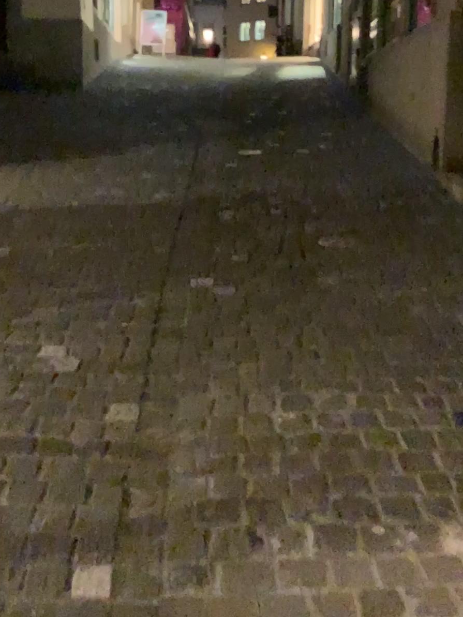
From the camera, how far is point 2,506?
6.82 feet

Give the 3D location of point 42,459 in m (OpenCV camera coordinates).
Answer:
(-0.51, 0.41, 2.28)

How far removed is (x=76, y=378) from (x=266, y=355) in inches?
25.9

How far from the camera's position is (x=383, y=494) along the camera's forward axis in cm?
212

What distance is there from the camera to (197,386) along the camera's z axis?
2.71 metres

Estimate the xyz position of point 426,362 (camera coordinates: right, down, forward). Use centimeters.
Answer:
(65, 18, 282)

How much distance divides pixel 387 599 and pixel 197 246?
2.51 meters

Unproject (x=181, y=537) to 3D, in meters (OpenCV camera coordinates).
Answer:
(-0.12, 0.53, 1.99)

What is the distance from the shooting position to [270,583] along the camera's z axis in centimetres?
183

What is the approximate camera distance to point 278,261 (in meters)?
3.85

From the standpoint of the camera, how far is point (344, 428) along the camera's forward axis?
7.97 ft

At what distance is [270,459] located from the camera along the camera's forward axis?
7.50ft

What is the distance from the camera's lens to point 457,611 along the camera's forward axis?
174 cm

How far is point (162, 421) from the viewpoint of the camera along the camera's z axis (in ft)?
8.20
